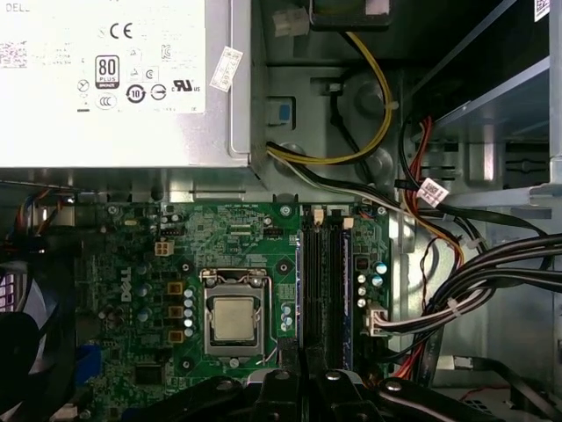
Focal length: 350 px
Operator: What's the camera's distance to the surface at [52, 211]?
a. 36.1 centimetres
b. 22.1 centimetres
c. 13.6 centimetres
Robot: b. 22.1 centimetres
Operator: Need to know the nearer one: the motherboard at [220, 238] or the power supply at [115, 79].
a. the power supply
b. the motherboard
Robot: a. the power supply
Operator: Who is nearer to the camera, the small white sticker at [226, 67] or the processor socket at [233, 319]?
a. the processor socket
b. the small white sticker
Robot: b. the small white sticker
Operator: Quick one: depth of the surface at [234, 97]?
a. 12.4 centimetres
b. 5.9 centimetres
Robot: a. 12.4 centimetres
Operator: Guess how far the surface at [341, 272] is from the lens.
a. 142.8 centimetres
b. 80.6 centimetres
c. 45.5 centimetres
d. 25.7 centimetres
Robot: d. 25.7 centimetres
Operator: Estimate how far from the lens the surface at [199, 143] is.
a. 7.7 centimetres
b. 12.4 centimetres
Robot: b. 12.4 centimetres
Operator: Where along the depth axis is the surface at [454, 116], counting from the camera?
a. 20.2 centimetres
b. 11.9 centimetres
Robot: a. 20.2 centimetres
